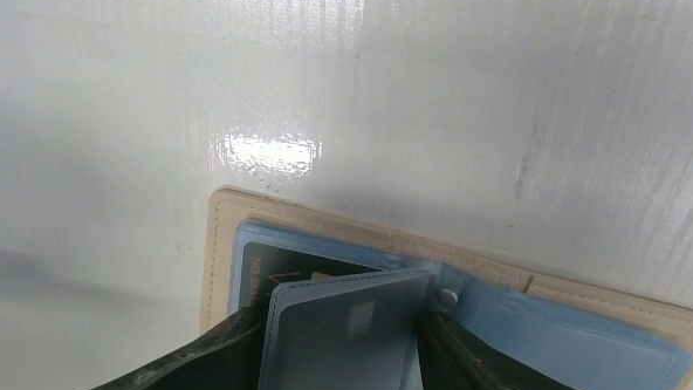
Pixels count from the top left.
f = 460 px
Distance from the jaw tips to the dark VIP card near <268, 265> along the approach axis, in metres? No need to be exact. About 0.01 m, forward only.
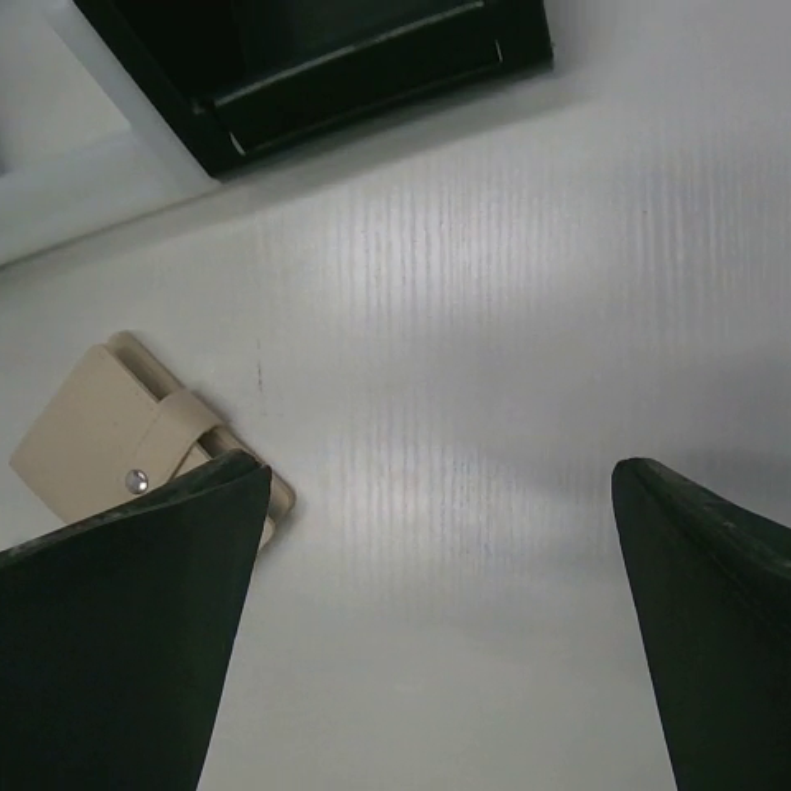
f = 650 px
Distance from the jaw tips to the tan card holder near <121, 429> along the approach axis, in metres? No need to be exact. About 0.07 m, forward only.
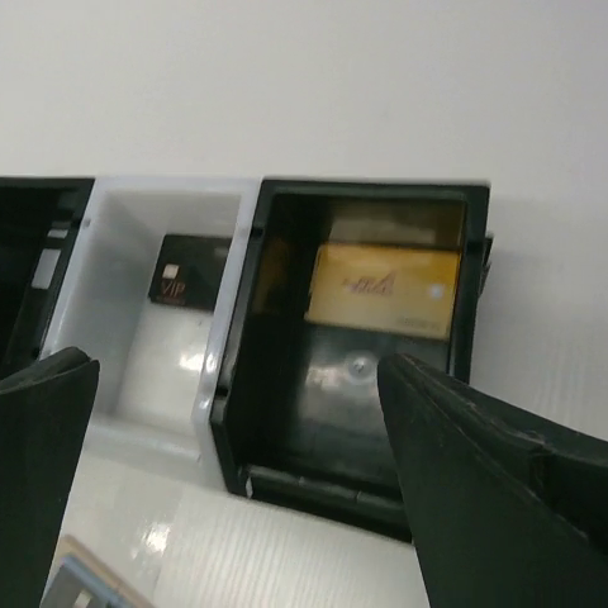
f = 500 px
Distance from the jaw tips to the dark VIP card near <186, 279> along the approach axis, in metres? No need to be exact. About 0.16 m, forward only.
